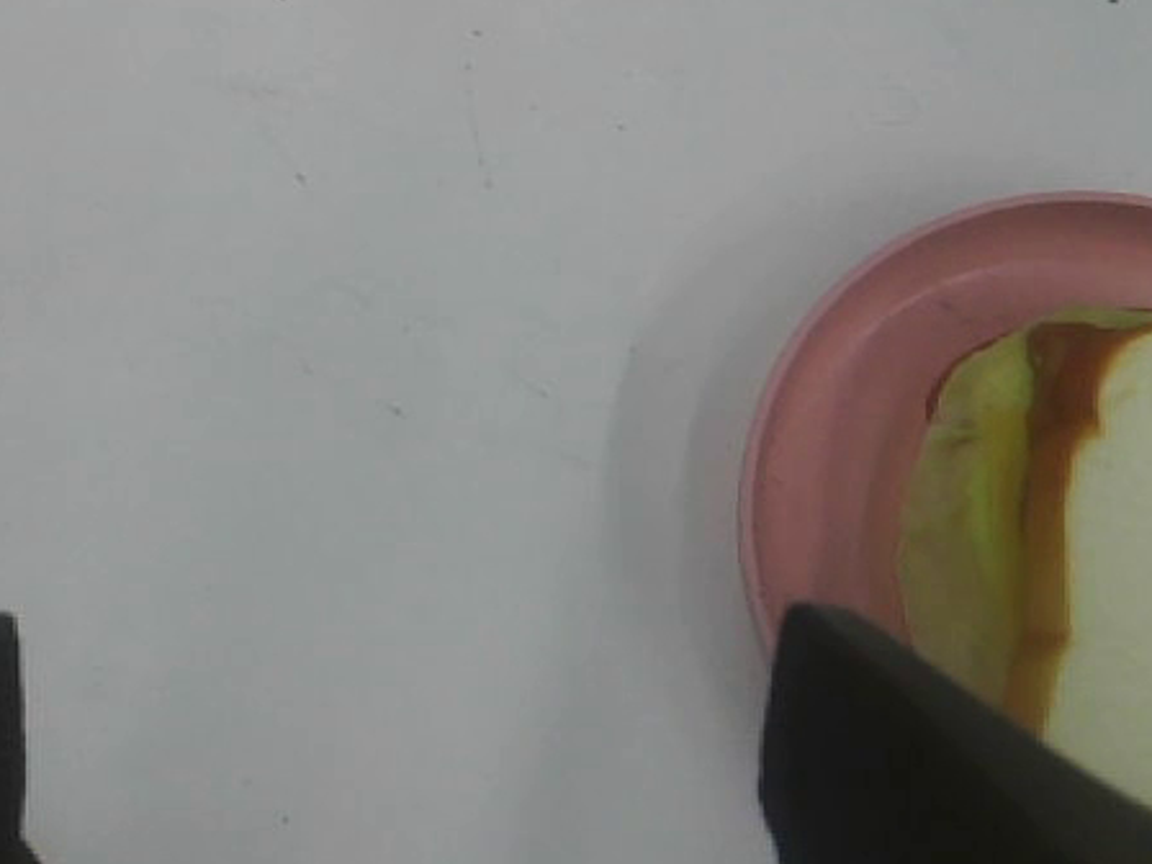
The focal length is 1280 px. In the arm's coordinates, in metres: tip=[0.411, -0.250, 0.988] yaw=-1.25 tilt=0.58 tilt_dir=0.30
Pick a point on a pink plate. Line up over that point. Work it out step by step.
Pink plate: pixel (975, 276)
Going straight down, the gripper lands at: (363, 664)
Gap right in the image ≈ 0.180 m
Gap up in the image ≈ 0.113 m
Image right, in the arm's axes = (cos(yaw), sin(yaw)) = (cos(-1.25), sin(-1.25)) = (0.315, -0.949)
Image up, in the arm's axes = (-sin(yaw), cos(yaw)) = (0.949, 0.315)
Move = gap right × image right + gap up × image up = 0.180 × (0.315, -0.949) + 0.113 × (0.949, 0.315) = (0.164, -0.135) m
Goal = tip + move = (0.411, -0.250) + (0.164, -0.135) = (0.575, -0.385) m
Length of the move = √(0.164² + (-0.135)²) = 0.212 m
Lined up before moving (within 0.02 m)? 0.212 ≥ 0.02, so no
